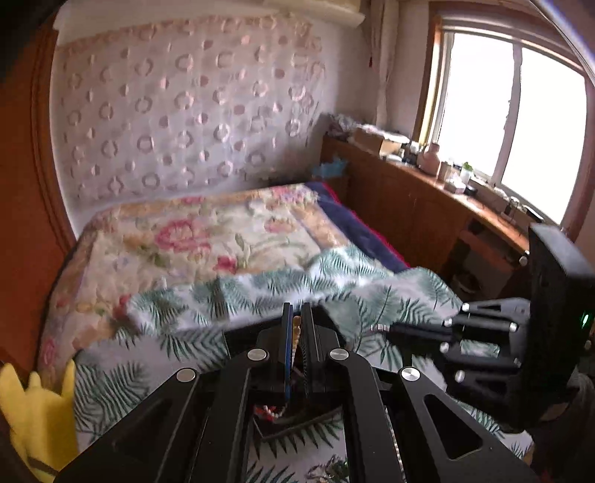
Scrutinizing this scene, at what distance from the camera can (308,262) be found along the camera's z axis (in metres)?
0.840

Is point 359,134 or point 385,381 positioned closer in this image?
point 385,381

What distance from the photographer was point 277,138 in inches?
71.21

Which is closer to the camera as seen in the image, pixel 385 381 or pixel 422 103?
pixel 385 381

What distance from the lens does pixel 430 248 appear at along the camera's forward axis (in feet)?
4.196

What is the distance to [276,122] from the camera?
5.627 ft

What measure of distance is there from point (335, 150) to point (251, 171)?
77.8cm

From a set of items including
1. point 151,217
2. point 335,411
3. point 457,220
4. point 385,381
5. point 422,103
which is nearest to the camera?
point 385,381

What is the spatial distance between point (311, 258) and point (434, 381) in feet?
2.148

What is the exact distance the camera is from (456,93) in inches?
45.11

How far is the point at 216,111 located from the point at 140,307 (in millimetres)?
1588

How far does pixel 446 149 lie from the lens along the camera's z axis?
4.275 ft

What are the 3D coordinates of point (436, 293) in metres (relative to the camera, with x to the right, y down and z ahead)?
(0.278, 0.080, 0.389)

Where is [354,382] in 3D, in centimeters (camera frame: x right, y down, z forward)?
(1.8, 4.2, 6.4)

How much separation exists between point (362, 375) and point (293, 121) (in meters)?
2.072

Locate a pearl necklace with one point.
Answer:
[296, 331]

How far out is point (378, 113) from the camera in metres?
1.654

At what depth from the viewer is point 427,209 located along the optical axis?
124.0cm
